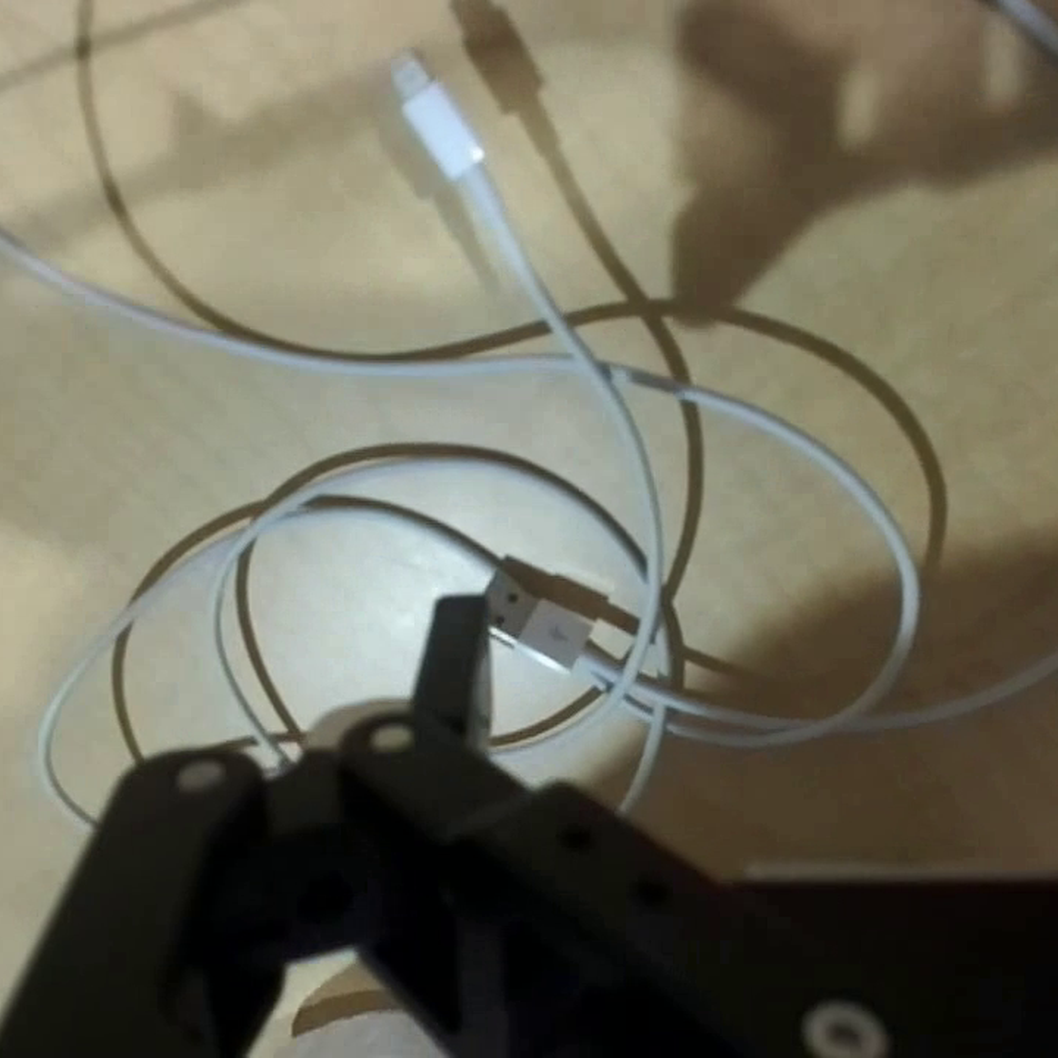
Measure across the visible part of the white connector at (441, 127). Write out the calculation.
Real span ~ 2.2 cm
Edges: (396, 59), (469, 169)
Span in pixels = sqrt((469 - 396)**2 + (169 - 59)**2) = 132 px
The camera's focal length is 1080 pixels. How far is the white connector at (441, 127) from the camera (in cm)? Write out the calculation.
Depth = focal length * real span / span in pixels = 1080 * 2.2 / 132 = 18.0 cm
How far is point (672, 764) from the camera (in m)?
0.25
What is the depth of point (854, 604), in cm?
22.9
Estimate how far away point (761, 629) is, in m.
0.23
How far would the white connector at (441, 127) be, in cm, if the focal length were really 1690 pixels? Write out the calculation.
Depth = focal length * real span / span in pixels = 1690 * 2.2 / 132 = 28.2 cm
